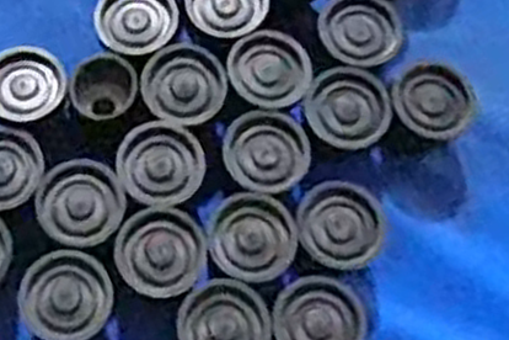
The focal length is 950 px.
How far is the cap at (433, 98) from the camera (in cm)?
41.3
